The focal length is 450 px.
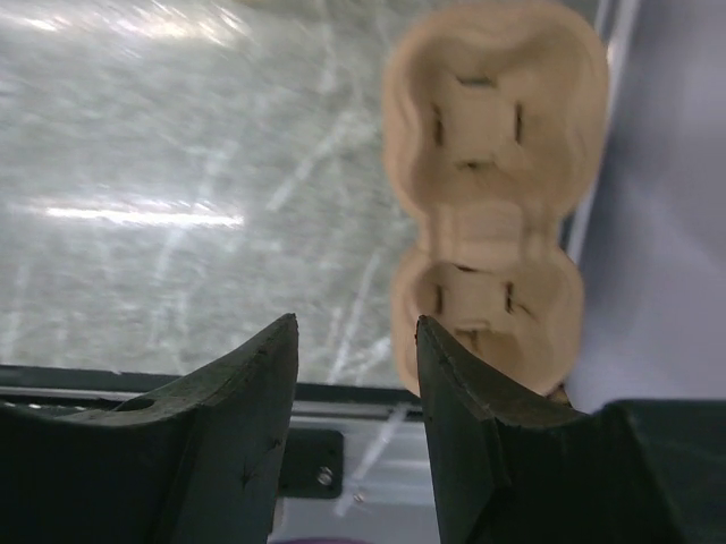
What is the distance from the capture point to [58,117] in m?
0.276

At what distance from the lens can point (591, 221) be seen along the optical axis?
316 millimetres

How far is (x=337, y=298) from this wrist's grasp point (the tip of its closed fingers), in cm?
17.4

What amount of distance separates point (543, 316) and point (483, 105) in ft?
0.404

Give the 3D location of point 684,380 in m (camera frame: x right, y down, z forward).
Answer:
(0.178, 0.063, 0.251)

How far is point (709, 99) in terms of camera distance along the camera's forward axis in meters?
0.236

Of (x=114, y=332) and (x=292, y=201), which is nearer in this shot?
(x=292, y=201)

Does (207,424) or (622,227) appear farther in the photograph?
(622,227)

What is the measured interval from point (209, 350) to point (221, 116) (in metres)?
0.173

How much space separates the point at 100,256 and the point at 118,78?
12.1cm

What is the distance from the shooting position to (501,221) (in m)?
0.228

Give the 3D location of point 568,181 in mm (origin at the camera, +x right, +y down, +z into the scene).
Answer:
(99, -44, 222)

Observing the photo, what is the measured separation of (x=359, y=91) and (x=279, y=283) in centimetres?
14.0

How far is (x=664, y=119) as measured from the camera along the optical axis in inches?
10.30

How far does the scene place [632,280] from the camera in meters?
0.296

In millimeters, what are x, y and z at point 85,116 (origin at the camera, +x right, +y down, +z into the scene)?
(-179, -96, 276)

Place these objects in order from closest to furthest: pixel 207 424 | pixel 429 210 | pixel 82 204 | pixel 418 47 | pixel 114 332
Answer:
1. pixel 207 424
2. pixel 418 47
3. pixel 429 210
4. pixel 82 204
5. pixel 114 332

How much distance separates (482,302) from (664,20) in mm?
195

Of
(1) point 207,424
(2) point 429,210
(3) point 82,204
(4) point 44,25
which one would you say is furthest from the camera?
(3) point 82,204

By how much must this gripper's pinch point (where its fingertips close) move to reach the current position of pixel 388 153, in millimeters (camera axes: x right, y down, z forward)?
(14, -75, 68)

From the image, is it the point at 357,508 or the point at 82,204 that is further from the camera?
the point at 357,508

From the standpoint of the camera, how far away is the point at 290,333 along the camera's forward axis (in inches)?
5.45

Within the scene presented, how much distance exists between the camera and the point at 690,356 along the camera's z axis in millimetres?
247

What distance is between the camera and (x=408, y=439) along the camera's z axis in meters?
0.368

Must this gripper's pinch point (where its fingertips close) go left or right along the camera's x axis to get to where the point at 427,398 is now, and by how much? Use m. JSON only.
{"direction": "right", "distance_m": 0.020}

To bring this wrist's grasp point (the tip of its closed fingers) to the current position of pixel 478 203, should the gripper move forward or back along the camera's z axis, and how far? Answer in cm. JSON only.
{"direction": "forward", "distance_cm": 7.9}

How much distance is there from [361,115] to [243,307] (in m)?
0.159
